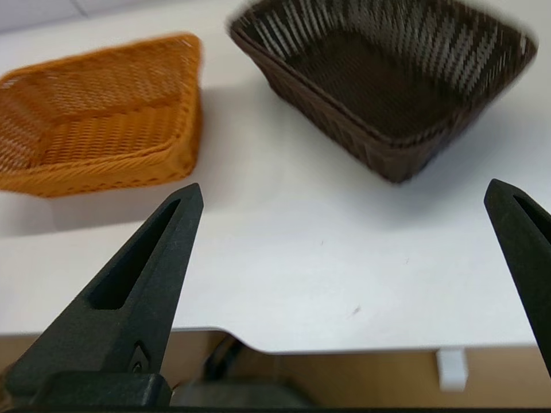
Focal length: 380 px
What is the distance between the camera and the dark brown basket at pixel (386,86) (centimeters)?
57.4 cm.

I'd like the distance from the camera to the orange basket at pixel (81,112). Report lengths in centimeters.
57.6 cm.

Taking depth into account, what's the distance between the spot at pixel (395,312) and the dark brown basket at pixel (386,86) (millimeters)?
355 mm.

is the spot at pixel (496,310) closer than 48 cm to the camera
Yes.

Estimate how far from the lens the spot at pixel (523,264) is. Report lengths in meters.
0.105 m.

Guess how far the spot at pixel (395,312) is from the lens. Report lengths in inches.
15.3 in.

